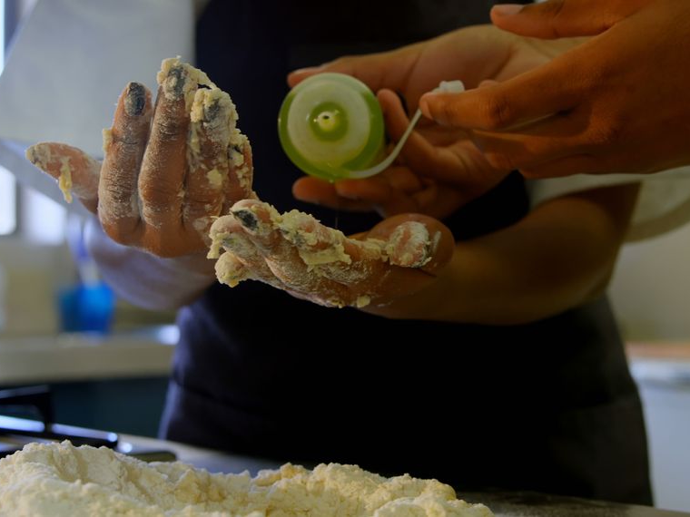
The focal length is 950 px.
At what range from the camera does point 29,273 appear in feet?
7.16

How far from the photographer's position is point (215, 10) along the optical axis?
3.28 feet

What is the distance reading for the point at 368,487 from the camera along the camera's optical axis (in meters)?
0.57

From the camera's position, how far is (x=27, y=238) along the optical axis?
2.44 meters

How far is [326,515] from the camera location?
560 millimetres

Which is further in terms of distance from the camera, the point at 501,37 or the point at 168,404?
the point at 168,404

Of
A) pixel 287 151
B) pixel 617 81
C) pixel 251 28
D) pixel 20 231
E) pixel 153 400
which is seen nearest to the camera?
pixel 617 81

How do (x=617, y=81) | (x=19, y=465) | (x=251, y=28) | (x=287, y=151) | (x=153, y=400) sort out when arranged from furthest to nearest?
1. (x=153, y=400)
2. (x=251, y=28)
3. (x=287, y=151)
4. (x=617, y=81)
5. (x=19, y=465)

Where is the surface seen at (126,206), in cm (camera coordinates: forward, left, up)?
(61, 14, 3)

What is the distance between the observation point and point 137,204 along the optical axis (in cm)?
61

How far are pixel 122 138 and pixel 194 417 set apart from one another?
1.60ft

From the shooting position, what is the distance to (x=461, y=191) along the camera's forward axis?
896 mm

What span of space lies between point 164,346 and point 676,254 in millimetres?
1438

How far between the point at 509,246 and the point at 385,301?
0.27 metres

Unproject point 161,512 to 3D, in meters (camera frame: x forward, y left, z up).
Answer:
(0.47, 0.09, -0.12)

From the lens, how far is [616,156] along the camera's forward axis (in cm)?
69

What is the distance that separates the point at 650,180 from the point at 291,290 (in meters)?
0.56

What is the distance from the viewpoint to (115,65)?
85 cm

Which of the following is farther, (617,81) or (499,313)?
(499,313)

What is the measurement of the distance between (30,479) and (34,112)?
482 millimetres

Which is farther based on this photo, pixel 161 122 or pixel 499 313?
pixel 499 313

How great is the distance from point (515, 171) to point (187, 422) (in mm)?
433

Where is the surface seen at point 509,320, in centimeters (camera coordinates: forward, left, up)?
(90, -16, -6)
